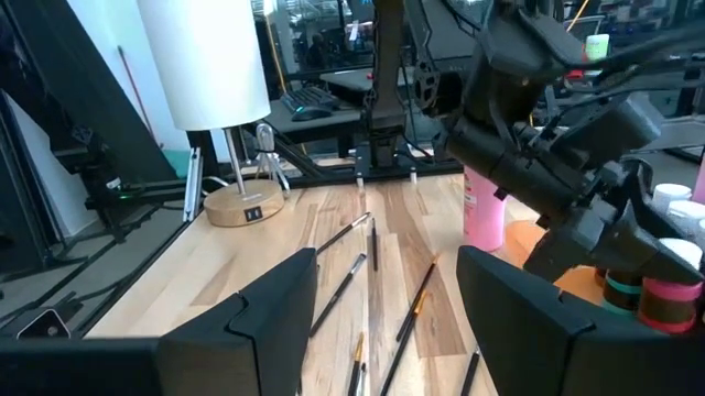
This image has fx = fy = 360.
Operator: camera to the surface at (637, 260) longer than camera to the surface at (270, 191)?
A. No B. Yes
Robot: A. No
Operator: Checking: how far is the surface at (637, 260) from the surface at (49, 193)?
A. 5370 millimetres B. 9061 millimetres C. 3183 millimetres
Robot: C. 3183 millimetres
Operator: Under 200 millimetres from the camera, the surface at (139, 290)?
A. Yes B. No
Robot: B. No
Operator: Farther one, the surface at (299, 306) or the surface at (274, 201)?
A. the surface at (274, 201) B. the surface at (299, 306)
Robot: A. the surface at (274, 201)
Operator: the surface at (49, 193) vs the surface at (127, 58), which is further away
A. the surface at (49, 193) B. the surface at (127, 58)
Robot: B. the surface at (127, 58)
